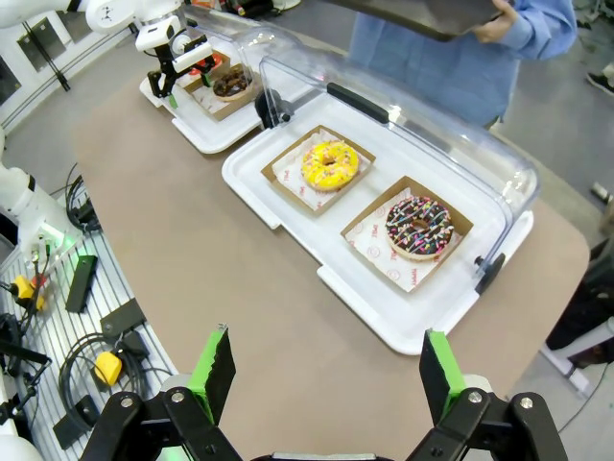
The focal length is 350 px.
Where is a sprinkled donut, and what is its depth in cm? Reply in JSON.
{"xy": [418, 223], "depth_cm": 45.9}
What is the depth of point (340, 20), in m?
2.502
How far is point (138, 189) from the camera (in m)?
0.646
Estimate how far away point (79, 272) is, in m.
0.735
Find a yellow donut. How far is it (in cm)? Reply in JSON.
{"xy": [331, 162], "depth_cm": 55.3}
